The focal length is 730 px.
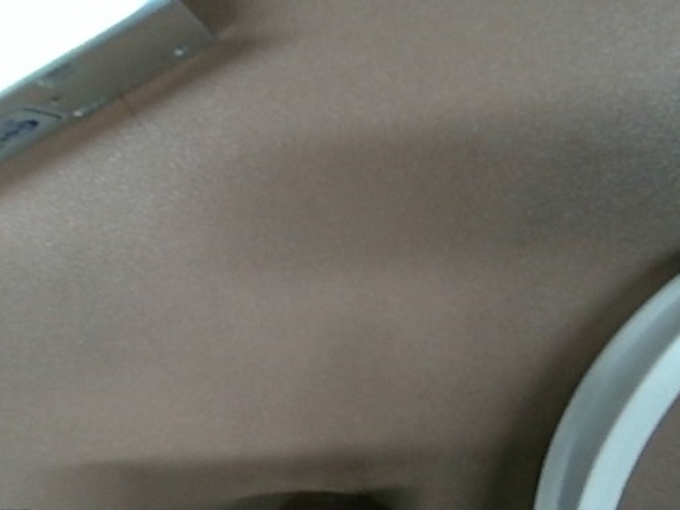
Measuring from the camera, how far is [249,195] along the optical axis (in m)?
0.161

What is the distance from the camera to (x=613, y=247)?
0.530ft

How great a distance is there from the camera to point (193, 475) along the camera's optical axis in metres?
0.168

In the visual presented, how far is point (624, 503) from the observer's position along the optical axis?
0.167 m

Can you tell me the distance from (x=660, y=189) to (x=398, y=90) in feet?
0.197

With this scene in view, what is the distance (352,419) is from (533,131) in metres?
0.075

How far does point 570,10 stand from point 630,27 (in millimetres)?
13

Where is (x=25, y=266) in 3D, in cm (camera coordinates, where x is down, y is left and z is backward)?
(0.3, 7.3, -16.3)

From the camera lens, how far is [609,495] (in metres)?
0.142

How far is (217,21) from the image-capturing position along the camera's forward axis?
6.20 inches

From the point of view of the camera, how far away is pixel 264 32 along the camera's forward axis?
0.158m

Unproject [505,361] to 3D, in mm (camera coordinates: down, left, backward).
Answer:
(24, -37, -164)

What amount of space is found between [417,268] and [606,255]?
0.041 meters

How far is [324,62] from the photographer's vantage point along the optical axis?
15.8 cm

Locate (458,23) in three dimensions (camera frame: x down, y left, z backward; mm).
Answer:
(-49, -25, -157)

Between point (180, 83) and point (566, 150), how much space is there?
0.085 metres

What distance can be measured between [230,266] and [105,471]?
0.192ft

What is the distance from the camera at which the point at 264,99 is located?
159 millimetres
